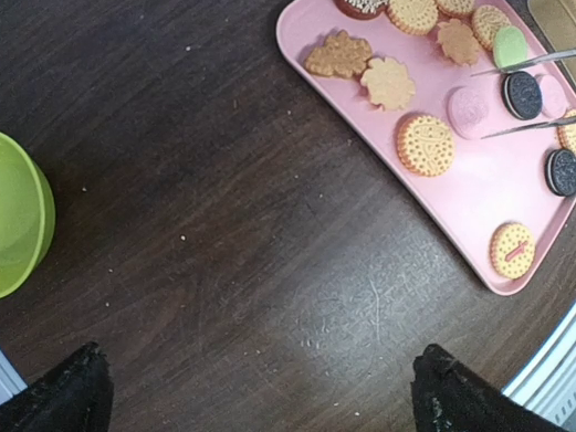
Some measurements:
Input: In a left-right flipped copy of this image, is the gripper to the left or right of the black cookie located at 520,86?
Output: right
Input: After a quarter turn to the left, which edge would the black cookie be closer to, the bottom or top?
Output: top
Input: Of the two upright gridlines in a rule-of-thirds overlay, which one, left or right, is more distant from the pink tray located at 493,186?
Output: left
